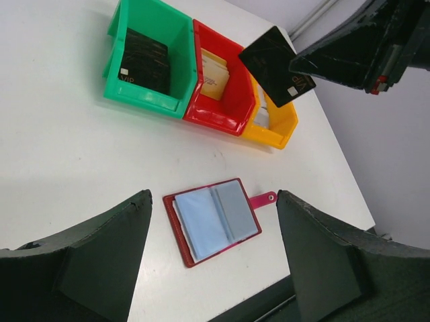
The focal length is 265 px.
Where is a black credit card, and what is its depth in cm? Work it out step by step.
Pixel: (277, 56)
Edges: (256, 40), (296, 97)
Span in the image = √((296 − 256)² + (97 − 40)²) = 70 px
Real span ≈ 8.1 cm
Distance from the camera = focal length × real span ÷ span in the image = 265 × 8.1 ÷ 70 = 30.7 cm
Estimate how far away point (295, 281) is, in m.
0.12
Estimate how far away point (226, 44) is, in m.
0.50
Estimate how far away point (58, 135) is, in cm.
31.8
